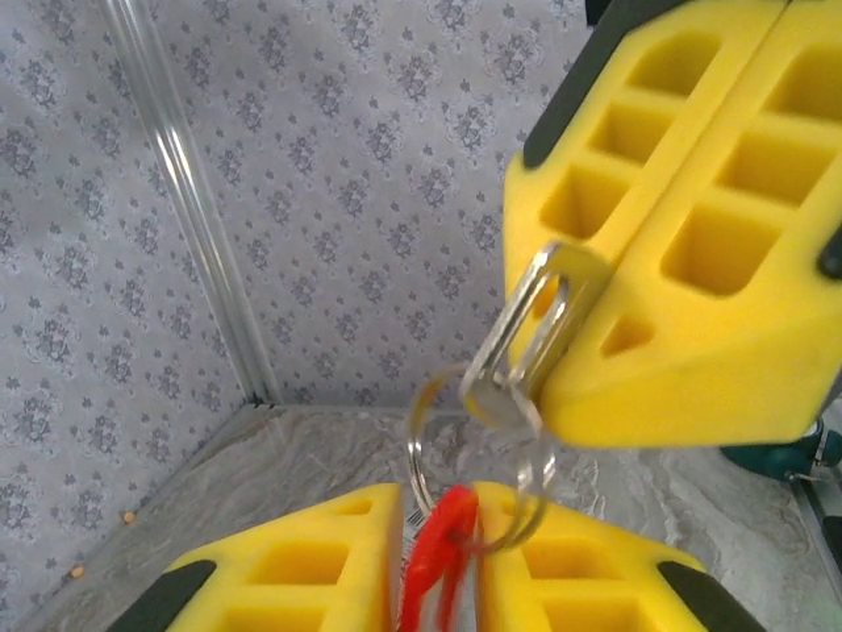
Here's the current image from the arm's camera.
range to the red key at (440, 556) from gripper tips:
2.2 cm.
